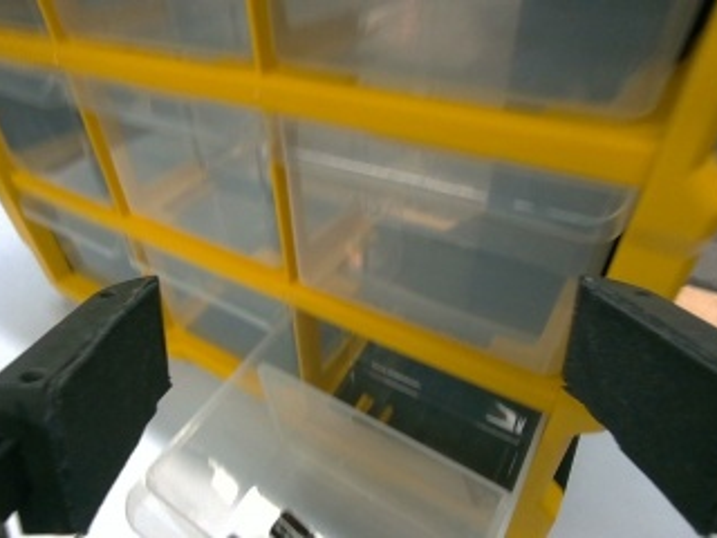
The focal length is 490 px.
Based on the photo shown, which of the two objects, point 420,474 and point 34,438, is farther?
point 420,474

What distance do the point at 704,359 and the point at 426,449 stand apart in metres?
0.13

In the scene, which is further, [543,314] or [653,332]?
[543,314]

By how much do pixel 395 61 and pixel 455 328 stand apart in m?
0.10

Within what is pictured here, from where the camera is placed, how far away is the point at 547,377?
17.8 cm

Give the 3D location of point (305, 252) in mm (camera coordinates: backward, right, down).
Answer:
(-209, -23, -7)

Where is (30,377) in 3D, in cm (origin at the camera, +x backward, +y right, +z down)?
(-6.2, -4.4, 1.5)

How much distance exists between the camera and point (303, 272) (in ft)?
0.71

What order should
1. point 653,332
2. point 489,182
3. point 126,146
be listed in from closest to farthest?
1. point 653,332
2. point 489,182
3. point 126,146

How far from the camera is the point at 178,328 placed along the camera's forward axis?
33.1cm

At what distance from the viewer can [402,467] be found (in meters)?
0.20

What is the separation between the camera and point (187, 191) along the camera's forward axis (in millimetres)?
232

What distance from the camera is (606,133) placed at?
12.0 centimetres

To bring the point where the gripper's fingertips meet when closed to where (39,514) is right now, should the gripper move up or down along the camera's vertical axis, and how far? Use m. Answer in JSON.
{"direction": "down", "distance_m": 0.027}

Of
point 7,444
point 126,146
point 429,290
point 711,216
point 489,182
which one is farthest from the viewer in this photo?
point 126,146

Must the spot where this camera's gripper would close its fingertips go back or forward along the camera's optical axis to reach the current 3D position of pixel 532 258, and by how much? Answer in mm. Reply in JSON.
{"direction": "forward", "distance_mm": 41}

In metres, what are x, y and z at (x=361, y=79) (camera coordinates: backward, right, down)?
(-0.152, 0.001, -0.059)

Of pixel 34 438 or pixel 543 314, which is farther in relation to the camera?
pixel 543 314

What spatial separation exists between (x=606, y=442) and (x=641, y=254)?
0.20m

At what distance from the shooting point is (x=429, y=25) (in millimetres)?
133

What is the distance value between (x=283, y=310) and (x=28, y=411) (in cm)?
17.3

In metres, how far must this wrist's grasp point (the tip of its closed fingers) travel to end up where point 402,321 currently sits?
0.09

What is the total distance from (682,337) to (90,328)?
0.09m

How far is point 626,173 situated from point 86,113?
0.23 metres

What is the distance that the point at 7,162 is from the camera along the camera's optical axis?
31.4 cm

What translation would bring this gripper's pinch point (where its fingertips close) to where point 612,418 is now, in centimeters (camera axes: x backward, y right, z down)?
(2.3, 4.4, 2.0)

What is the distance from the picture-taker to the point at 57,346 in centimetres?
6.8
